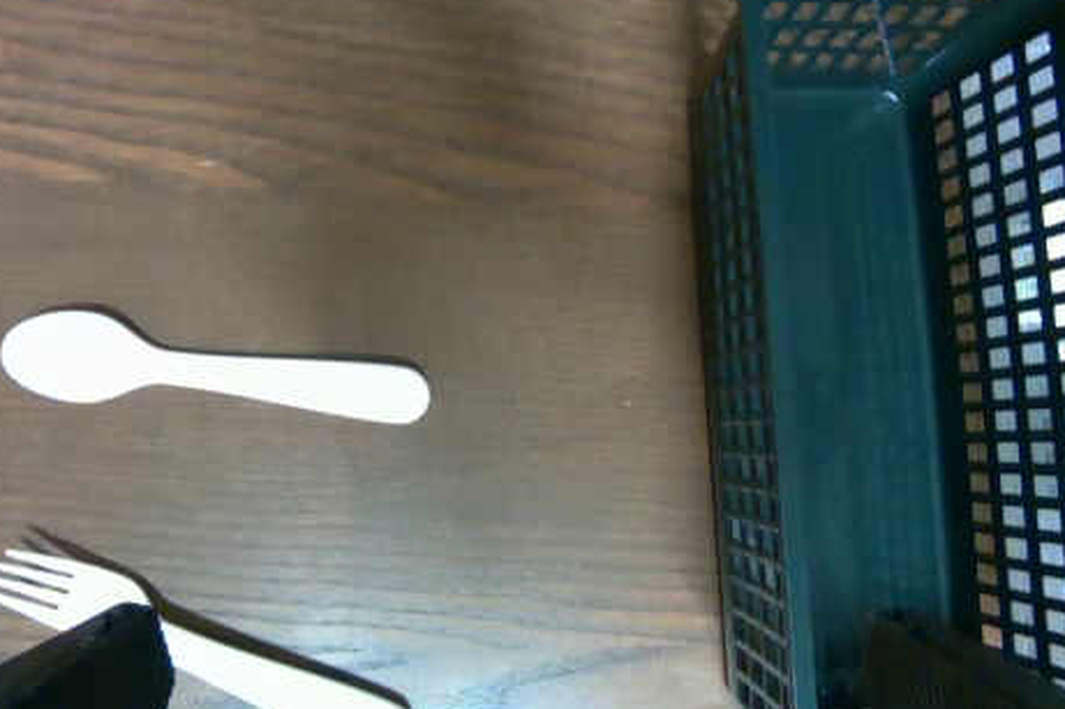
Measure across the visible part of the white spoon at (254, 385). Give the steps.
Physical size ≈ 15.9 cm
Edges: (4, 344), (421, 413)
Apparent size = √((421 − 4)² + (413 − 344)²) = 423 px
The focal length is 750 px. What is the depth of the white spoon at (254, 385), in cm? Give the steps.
Distance = focal length × physical size / apparent size = 750 × 15.9 / 423 = 28.2 cm
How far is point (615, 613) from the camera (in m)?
0.304
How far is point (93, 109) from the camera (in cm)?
29.3
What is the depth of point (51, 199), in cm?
28.8
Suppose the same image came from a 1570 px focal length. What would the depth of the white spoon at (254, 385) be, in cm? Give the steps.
Distance = focal length × physical size / apparent size = 1570 × 15.9 / 423 = 59.0 cm
